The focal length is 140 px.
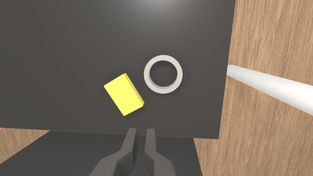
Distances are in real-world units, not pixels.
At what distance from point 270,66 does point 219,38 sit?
105.7 cm

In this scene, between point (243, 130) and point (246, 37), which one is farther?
point (243, 130)

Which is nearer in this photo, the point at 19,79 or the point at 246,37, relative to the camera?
the point at 19,79

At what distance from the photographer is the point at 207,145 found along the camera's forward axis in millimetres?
1354

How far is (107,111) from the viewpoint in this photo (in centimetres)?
44.5

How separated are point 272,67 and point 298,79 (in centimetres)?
23.0

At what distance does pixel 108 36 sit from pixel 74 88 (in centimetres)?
19.1

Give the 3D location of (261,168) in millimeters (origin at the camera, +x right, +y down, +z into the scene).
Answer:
(994, 763, 1360)

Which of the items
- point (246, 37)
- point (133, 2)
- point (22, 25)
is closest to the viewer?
point (133, 2)

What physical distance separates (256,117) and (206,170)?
2.319 ft

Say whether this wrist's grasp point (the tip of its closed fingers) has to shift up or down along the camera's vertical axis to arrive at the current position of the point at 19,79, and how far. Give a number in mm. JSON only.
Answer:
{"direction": "up", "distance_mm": 67}

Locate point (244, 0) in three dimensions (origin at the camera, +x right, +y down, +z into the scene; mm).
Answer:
(628, -625, 1022)

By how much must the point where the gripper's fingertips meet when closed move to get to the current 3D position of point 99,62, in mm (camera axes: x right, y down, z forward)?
(-150, -113, 286)

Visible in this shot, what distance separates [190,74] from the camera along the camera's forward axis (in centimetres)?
39.0

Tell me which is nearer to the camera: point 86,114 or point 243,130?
point 86,114

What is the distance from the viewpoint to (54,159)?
779mm

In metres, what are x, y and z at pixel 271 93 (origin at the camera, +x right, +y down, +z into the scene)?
(0.497, 0.024, 0.622)

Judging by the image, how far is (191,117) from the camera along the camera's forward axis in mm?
421

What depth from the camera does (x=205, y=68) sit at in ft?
1.25

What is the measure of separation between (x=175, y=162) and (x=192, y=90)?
52.1 centimetres

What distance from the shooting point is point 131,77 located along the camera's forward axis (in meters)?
0.41

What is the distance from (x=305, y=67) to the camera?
1096 mm

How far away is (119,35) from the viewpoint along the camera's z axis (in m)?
0.38

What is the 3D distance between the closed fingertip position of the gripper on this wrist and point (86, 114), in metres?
0.40

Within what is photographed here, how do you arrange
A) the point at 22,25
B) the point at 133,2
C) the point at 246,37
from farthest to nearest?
1. the point at 246,37
2. the point at 22,25
3. the point at 133,2

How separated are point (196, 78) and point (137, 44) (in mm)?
182

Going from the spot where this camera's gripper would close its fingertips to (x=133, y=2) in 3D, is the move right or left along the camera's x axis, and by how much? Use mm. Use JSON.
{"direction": "left", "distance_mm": 45}
